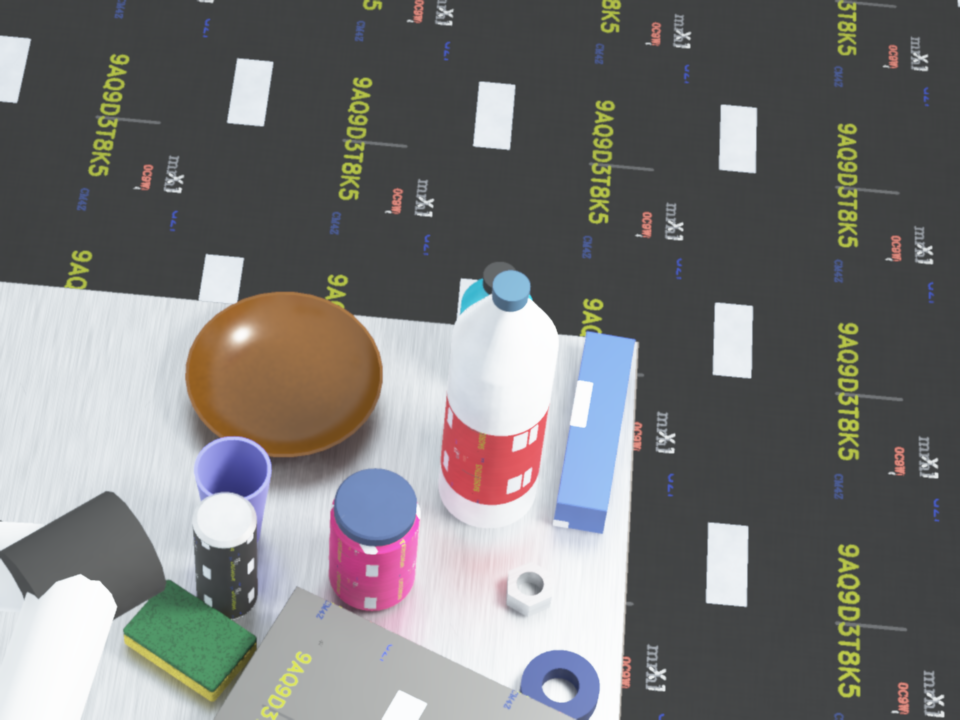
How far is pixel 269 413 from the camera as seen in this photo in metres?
2.45

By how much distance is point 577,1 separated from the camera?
390.1cm

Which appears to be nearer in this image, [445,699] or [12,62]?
[445,699]

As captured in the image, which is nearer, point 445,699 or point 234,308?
point 445,699

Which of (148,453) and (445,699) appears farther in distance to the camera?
(148,453)

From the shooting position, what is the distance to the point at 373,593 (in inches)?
91.20

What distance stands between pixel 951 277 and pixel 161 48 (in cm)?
114.3

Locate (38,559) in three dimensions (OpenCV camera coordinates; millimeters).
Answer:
(-312, 141, 1914)

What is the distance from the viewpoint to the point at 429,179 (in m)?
3.71

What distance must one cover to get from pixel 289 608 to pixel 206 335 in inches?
12.02

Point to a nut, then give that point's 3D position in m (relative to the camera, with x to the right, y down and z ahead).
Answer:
[533,577], at (0.047, 0.190, 2.365)

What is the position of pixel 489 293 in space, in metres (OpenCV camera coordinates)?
(0.008, -0.058, 2.367)

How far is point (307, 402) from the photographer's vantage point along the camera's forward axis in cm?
245.9

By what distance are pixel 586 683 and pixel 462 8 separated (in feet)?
5.79

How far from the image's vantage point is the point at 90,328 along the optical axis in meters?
2.49

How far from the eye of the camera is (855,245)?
12.098ft

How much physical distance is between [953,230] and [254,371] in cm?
151.6

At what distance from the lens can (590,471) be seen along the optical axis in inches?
94.20
